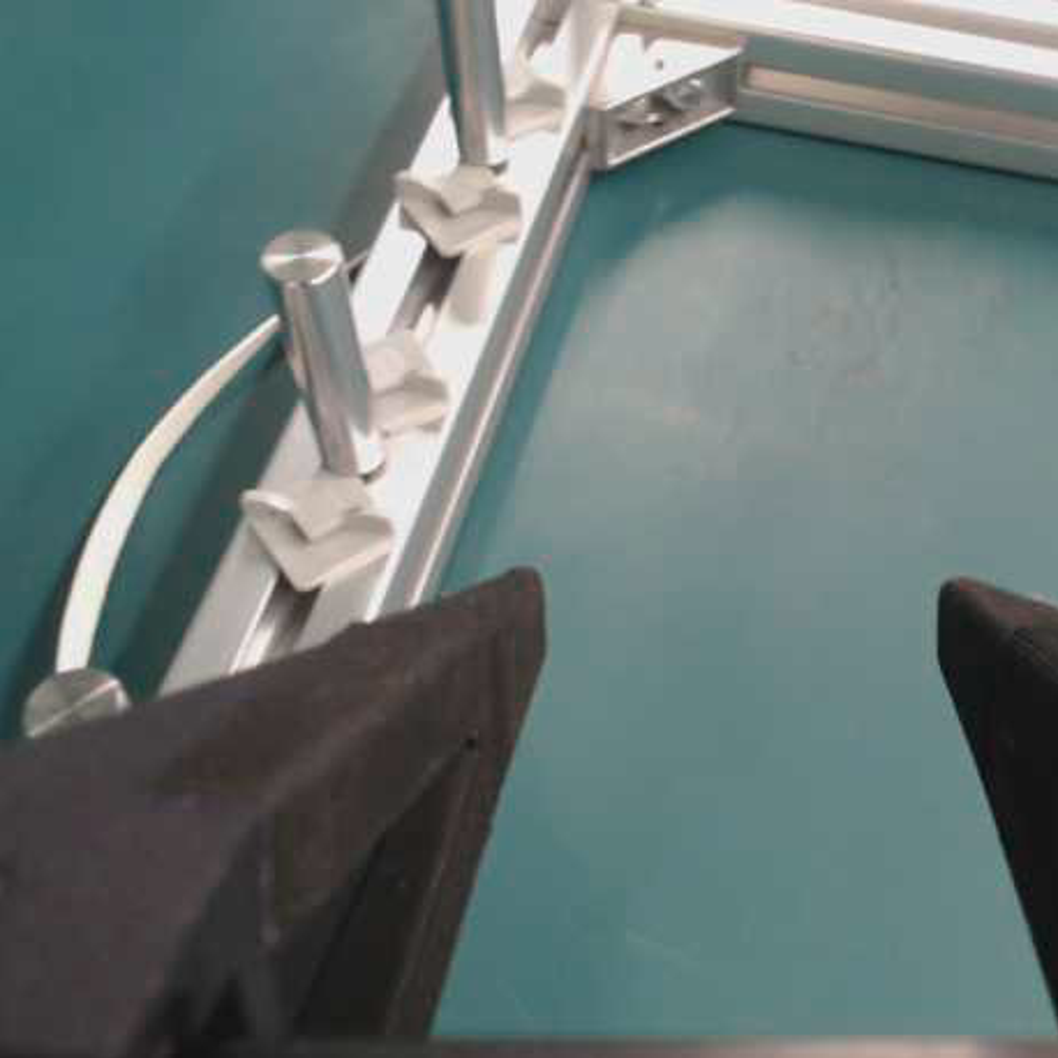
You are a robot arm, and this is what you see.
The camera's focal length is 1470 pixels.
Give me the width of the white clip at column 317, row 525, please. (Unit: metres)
About 0.020 metres.
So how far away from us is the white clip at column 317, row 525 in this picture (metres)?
About 0.254 metres.
